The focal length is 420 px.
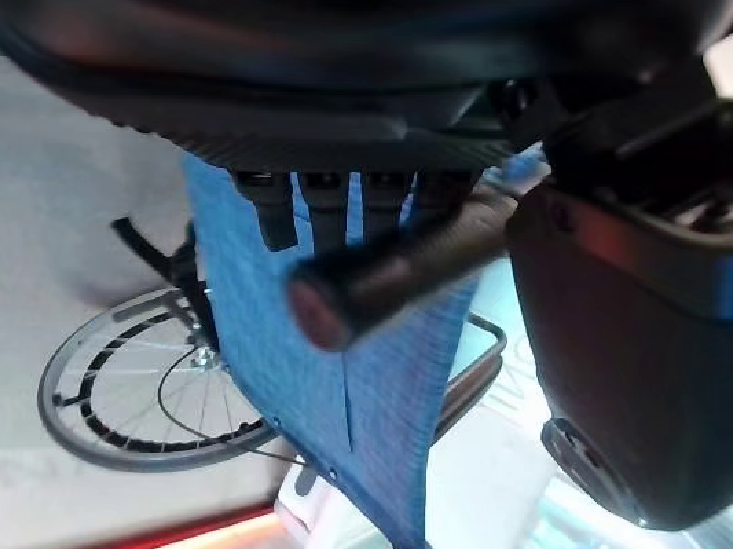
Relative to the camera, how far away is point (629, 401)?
63mm

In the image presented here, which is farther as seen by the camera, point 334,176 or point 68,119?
point 68,119

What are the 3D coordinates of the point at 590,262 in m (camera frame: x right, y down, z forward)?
(0.034, -0.002, 0.063)

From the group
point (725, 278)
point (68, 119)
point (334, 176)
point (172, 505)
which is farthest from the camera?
point (172, 505)

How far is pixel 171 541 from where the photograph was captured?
49.71 inches

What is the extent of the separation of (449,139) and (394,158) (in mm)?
11

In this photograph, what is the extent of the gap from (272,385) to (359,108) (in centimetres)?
51.3

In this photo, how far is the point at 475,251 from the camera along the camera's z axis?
118 millimetres

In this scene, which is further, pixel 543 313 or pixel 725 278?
pixel 543 313

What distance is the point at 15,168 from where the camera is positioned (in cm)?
72.3

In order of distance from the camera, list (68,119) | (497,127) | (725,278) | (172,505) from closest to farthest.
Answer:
(725,278) → (497,127) → (68,119) → (172,505)

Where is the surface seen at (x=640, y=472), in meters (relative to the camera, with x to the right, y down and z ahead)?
(0.046, 0.033, 0.067)

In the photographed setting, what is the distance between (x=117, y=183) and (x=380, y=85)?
95.8cm

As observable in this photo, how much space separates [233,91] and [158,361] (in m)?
1.121

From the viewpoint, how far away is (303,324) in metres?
0.119

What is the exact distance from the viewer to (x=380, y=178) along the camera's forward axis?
0.342 ft

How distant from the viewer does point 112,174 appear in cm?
84.1

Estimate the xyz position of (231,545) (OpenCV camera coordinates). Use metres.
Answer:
(-0.467, 0.938, 1.370)

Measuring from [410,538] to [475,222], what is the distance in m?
0.374

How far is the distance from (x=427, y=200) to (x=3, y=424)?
107.4cm

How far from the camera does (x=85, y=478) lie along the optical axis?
98.5 centimetres

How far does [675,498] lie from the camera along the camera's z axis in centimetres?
6.1

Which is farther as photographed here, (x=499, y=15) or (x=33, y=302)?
(x=33, y=302)
